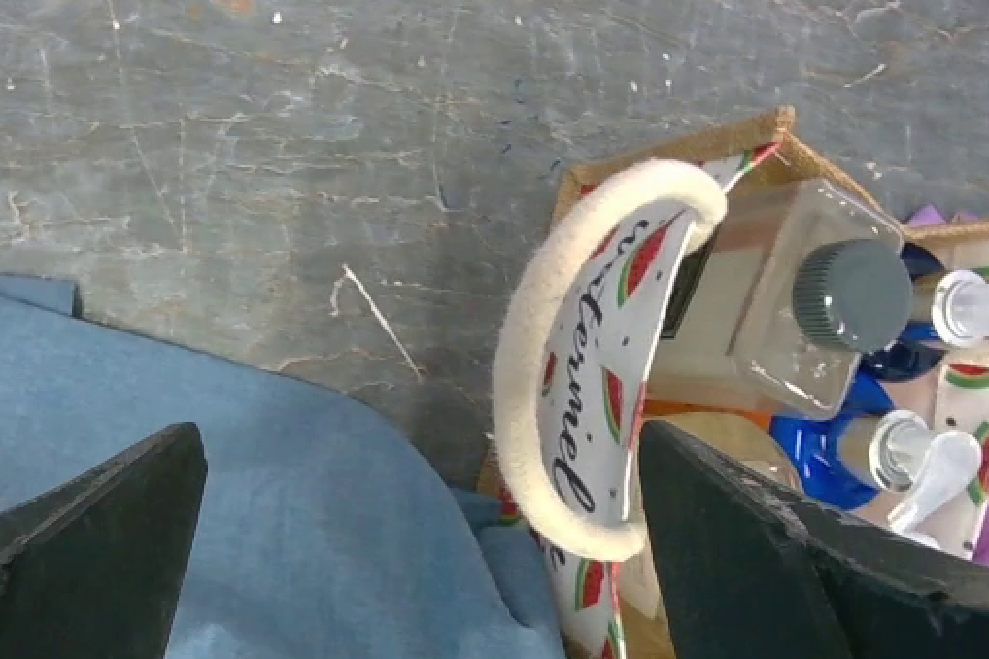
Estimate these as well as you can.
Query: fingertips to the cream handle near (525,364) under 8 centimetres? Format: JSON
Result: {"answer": true}
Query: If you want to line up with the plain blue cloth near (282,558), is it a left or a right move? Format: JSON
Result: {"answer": "left"}
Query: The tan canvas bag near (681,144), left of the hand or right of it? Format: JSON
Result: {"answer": "right"}
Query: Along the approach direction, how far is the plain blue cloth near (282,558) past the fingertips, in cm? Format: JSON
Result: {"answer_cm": 5.1}
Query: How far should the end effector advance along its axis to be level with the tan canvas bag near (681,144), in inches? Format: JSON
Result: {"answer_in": 7.0}
